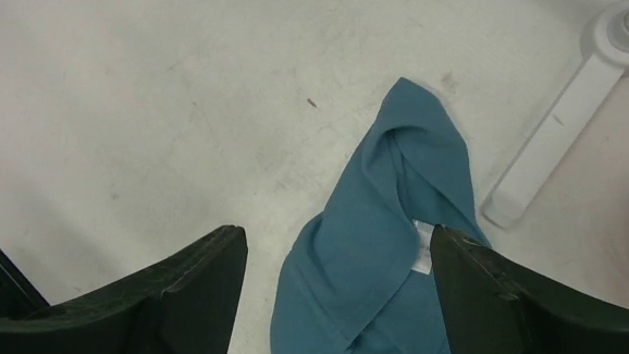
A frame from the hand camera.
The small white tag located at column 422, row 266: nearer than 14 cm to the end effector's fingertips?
No

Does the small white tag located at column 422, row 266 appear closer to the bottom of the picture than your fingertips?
Yes

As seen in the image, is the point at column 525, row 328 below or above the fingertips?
Below

